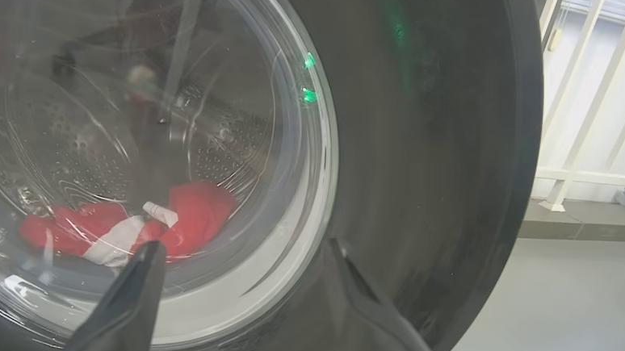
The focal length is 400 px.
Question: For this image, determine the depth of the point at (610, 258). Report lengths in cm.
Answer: About 151.6 cm.

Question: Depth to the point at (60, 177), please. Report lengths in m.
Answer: About 0.355 m.

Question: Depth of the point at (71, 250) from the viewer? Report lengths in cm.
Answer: About 35.0 cm.

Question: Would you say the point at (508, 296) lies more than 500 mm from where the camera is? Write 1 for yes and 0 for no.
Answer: 1

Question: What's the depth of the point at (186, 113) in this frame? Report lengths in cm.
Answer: About 37.0 cm.

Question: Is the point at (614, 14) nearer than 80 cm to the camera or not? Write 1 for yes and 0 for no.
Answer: 0

